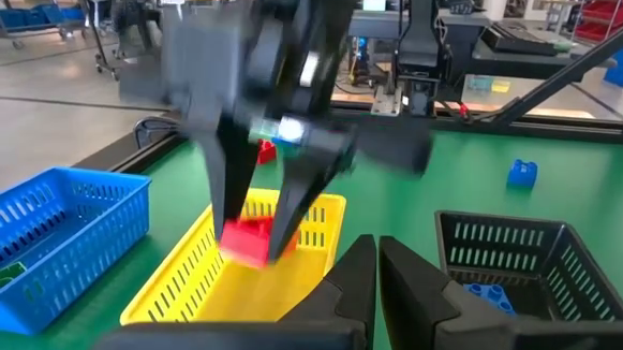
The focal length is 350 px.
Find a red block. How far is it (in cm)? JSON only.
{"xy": [243, 244], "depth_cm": 21.6}
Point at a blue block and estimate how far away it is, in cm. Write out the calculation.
Pixel: (522, 170)
Opposite edges: (510, 171), (535, 176)
Size in the image = √((535 − 510)² + (176 − 171)²) = 25 px
True size ≈ 3.1 cm
Depth = focal length × true size / size in the image = 350 × 3.1 / 25 = 43.4 cm
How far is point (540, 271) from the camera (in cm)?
30.8
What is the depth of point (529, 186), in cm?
45.4
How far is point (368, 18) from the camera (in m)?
0.959
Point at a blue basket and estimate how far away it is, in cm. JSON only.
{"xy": [75, 219], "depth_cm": 36.3}
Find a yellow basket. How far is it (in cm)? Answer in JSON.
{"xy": [201, 288], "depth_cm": 27.3}
